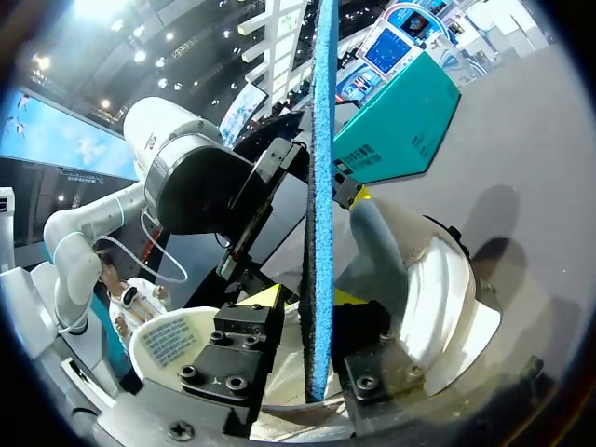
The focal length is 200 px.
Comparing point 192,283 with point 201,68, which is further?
point 201,68

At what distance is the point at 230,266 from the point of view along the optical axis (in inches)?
6.48

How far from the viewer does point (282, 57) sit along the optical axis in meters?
5.483

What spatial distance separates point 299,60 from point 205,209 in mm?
8214

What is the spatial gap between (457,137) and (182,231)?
39.7cm

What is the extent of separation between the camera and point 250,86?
5.613 metres

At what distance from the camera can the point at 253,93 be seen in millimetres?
5696

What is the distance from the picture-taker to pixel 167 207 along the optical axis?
0.323ft

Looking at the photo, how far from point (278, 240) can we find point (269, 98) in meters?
5.777

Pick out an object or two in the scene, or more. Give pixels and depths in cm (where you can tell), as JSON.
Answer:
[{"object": "shoe", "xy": [438, 308]}, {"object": "insole", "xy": [321, 186], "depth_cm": 5.4}]

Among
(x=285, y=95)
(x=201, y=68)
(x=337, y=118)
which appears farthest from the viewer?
(x=285, y=95)

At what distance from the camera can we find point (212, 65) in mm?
4110

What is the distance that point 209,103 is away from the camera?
519.6 cm

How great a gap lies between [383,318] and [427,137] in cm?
32.8

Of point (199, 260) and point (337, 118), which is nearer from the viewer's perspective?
point (199, 260)

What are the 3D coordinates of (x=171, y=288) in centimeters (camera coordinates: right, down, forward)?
(-190.2, 107.7, 228.3)

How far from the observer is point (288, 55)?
5.529 metres

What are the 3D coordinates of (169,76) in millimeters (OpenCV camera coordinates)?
(-3464, -3583, 3305)
